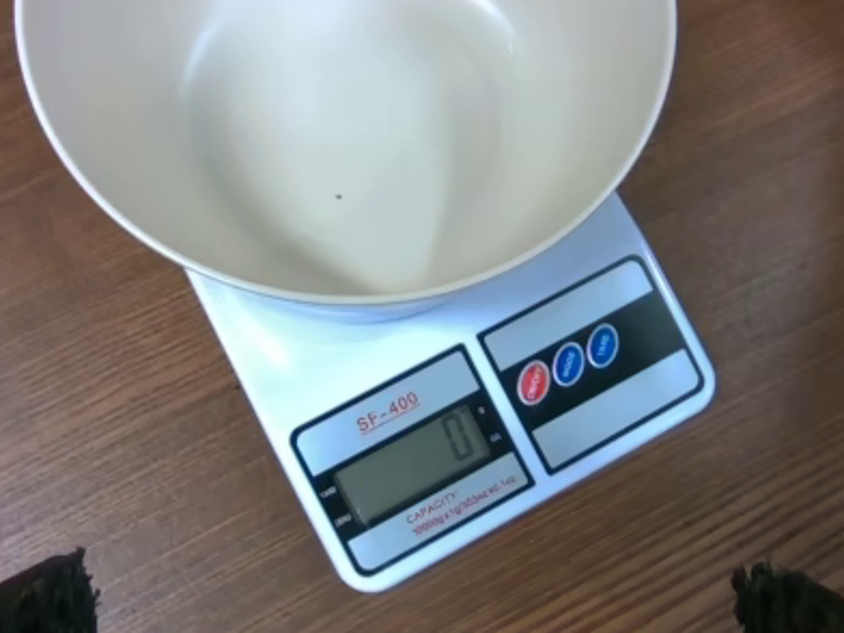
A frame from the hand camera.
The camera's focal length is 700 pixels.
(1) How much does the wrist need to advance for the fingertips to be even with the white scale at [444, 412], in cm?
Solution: 13.7
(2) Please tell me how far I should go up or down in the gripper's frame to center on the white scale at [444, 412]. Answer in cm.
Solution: down 5.3
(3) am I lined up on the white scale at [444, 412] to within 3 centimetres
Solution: no
